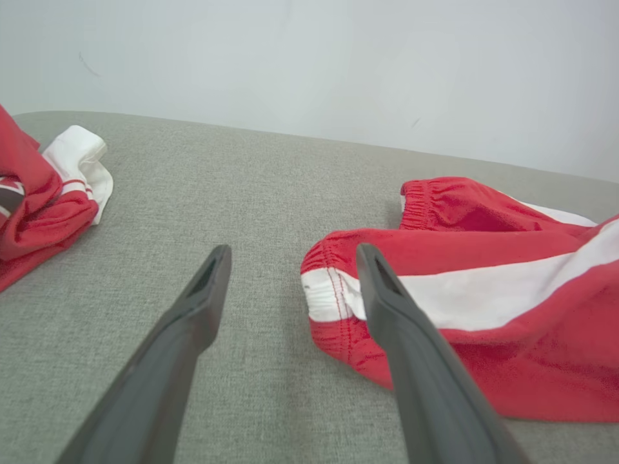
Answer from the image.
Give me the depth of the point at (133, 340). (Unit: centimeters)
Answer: 14.5
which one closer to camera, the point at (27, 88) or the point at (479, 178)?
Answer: point at (479, 178)
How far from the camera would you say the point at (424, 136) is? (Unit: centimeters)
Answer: 60.3
